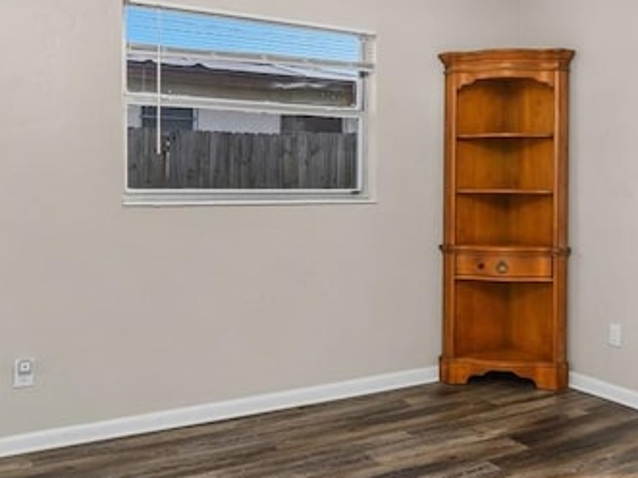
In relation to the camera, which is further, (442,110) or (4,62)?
(442,110)

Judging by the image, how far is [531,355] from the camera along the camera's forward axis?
4.40 metres

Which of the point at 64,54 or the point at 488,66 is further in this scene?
the point at 488,66

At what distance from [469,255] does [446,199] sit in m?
0.36

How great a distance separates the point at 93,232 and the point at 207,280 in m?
0.58

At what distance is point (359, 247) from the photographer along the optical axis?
4.23 m

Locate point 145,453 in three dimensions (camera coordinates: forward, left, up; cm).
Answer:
(352, 73, -92)

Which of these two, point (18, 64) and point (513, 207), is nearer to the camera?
point (18, 64)

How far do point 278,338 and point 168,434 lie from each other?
693mm

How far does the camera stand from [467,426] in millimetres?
3672

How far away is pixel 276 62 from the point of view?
4014 millimetres

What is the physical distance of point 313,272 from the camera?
4.12 m

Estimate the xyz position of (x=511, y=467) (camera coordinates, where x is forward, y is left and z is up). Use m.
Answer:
(3.16, -0.81, -0.95)

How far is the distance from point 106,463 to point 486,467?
5.21ft

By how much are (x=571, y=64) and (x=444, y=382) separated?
6.52 feet

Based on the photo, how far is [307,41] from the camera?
408 centimetres

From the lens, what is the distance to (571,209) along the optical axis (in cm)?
424

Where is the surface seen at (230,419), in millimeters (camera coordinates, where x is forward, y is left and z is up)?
(3949, 422, -885)

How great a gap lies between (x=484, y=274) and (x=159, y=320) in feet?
5.82

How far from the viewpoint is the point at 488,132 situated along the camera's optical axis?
4.51 metres

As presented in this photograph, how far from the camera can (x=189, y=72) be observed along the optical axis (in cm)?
386
